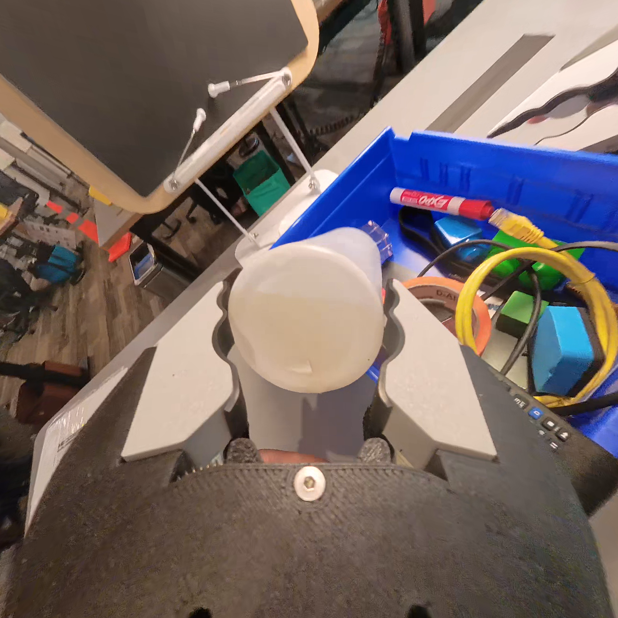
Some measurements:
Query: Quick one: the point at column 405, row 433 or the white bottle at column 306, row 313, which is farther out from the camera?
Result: The white bottle at column 306, row 313
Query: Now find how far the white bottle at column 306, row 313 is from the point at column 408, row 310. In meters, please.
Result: 0.042 meters
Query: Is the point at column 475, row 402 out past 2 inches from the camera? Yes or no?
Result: Yes
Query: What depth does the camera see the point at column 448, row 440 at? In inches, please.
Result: 2.4 inches
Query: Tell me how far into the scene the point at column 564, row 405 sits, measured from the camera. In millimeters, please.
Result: 189 millimeters
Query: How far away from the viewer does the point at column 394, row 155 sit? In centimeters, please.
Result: 30.0 centimeters
